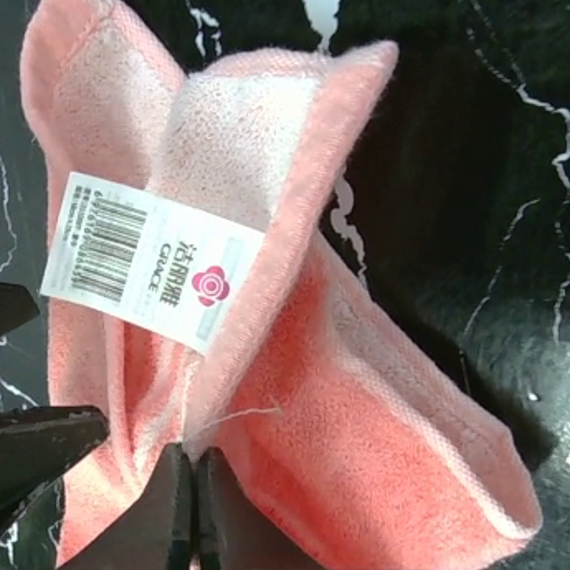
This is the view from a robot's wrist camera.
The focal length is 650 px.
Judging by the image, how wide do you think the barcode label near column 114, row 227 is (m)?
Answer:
My estimate is 0.014m.
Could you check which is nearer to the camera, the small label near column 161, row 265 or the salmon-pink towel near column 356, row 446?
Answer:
The small label sits closer.
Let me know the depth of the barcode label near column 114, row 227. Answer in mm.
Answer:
Looks like 156mm.
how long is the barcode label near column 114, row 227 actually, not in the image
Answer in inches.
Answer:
It measures roughly 0.9in.
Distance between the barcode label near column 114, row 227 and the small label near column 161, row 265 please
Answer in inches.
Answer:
Estimated: 0.6in.
